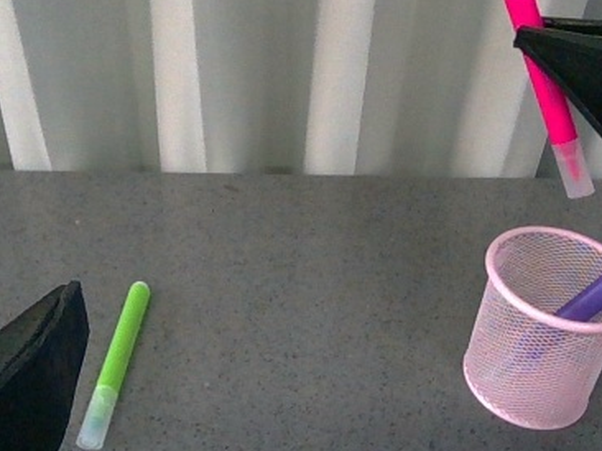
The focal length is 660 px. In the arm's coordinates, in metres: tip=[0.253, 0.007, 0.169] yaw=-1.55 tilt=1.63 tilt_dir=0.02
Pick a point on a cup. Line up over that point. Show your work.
Cup: at (533, 362)
Where the gripper would land: below the picture
Error right in the picture ~ 0.141 m
Error up in the picture ~ 0.208 m
Picture right, in the arm's axes = (cos(yaw), sin(yaw)) = (cos(-1.55), sin(-1.55)) = (0.021, -1.000)
Picture up, in the arm's axes = (-sin(yaw), cos(yaw)) = (1.000, 0.021)
Move = error right * picture right + error up * picture up = 0.141 * (0.021, -1.000) + 0.208 * (1.000, 0.021) = (0.211, -0.137) m
Target = tip + move = (0.253, 0.007) + (0.211, -0.137) = (0.464, -0.130) m
Length of the move = sqrt(0.211**2 + (-0.137)**2) = 0.252 m
Lined up already (within 0.02 m)? 0.252 >= 0.02, so no
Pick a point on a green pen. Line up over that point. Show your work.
Green pen: at (109, 385)
Where the gripper would land: below the picture
Error right in the picture ~ -0.111 m
Error up in the picture ~ 0.227 m
Picture right, in the arm's axes = (cos(yaw), sin(yaw)) = (cos(-1.55), sin(-1.55)) = (0.021, -1.000)
Picture up, in the arm's axes = (-sin(yaw), cos(yaw)) = (1.000, 0.021)
Move = error right * picture right + error up * picture up = -0.111 * (0.021, -1.000) + 0.227 * (1.000, 0.021) = (0.225, 0.116) m
Target = tip + move = (0.253, 0.007) + (0.225, 0.116) = (0.478, 0.123) m
Length of the move = sqrt(0.225**2 + 0.116**2) = 0.253 m
Lined up already (within 0.02 m)? 0.253 >= 0.02, so no
